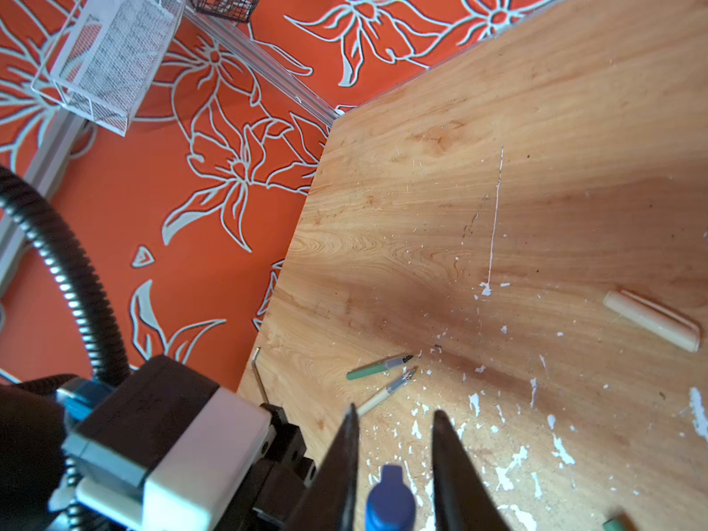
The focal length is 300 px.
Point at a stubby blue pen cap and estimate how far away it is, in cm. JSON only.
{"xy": [391, 507], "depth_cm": 7.1}
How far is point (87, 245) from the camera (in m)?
0.548
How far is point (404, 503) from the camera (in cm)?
7.1
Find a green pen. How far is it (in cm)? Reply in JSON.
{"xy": [394, 362], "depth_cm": 37.3}
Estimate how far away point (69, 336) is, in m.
0.538
